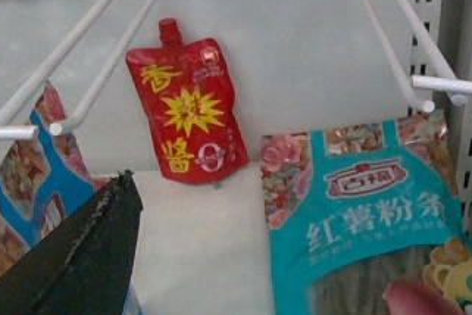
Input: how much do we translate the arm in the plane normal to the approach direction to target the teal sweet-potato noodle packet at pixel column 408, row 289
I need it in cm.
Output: 5.4 cm right, then 29.6 cm down
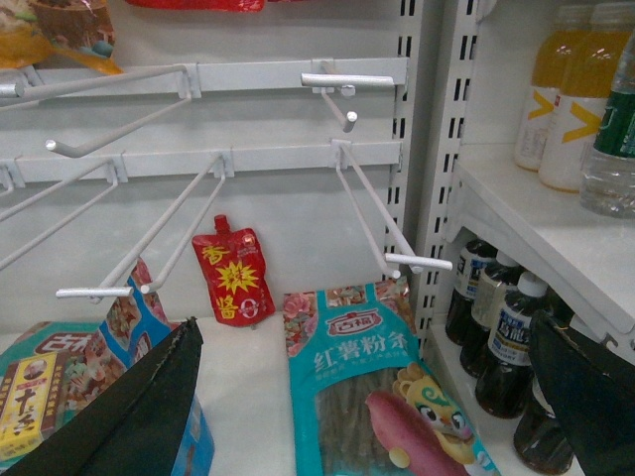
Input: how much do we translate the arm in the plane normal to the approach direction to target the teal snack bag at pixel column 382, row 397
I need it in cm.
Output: 5.4 cm right, then 29.6 cm down
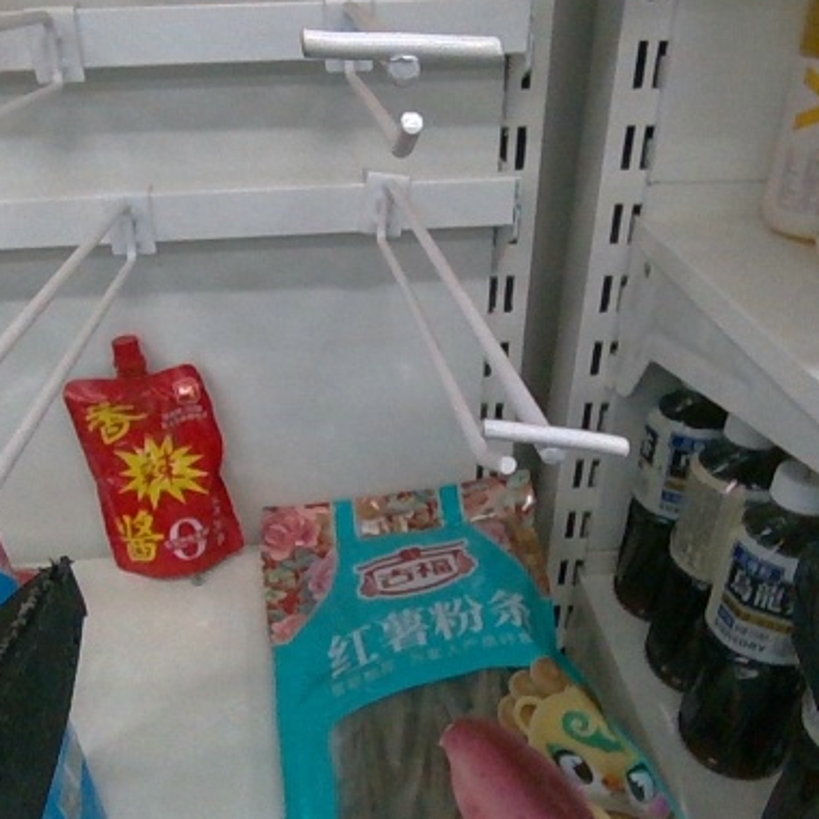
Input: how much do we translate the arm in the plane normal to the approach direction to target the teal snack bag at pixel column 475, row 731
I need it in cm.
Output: 5.4 cm right, then 29.5 cm down
